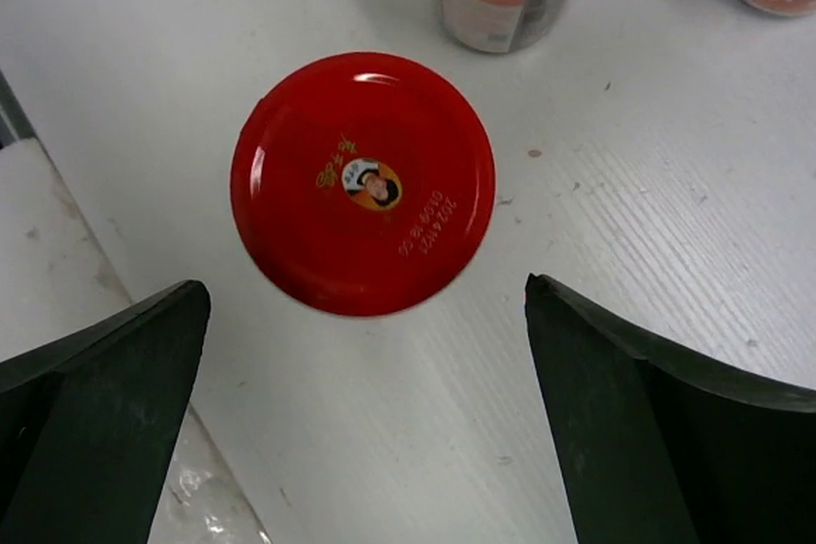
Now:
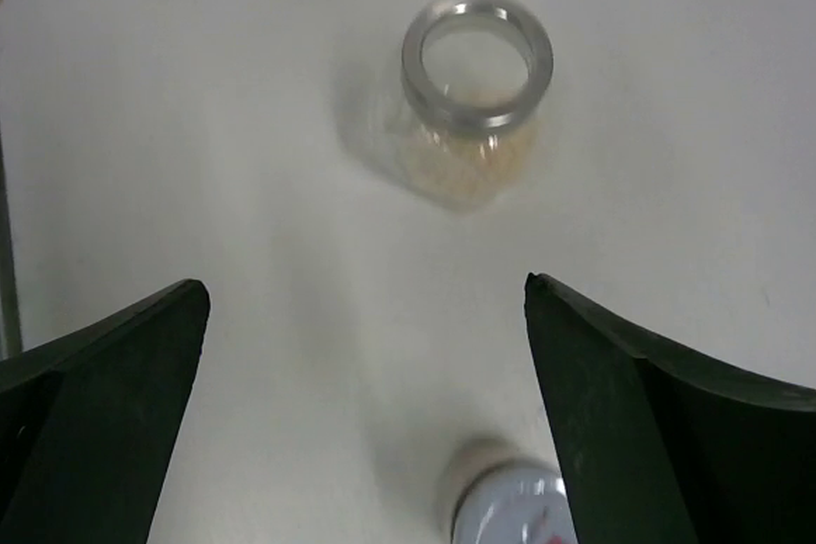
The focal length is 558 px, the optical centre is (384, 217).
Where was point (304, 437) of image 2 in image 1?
[282, 1]
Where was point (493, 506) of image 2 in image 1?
out of view
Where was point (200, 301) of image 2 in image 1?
on the gripper
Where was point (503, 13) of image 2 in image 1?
out of view
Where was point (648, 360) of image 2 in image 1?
on the gripper
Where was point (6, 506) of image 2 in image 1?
on the gripper
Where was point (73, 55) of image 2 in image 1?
out of view
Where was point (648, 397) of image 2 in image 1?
on the gripper
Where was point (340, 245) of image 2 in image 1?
out of view
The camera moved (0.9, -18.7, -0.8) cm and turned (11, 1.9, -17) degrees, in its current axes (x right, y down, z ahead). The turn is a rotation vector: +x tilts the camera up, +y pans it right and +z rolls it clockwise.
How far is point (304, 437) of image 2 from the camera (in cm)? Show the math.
In image 1: (282, 1)
Lens distortion: small
With the camera's turn undone = (282, 1) rotated by (-11, -1.9, 17) degrees = (318, 93)
Parallax in y = 93 − 437 = -344 px
Pixels from centre = 93 − 217 = -124 px
Depth = (focal length × move down − pixels from centre × move ahead) / parallax = (558 × (-18.7) − (-124) × (-0.8)) / (-344) = (-10434.6 − 99.2) / (-344) = -10533.8 / (-344) = 30.6 cm
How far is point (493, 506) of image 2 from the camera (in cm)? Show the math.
In image 1: out of view, so can't triangulate
Estimated depth ≈ 20.7 cm
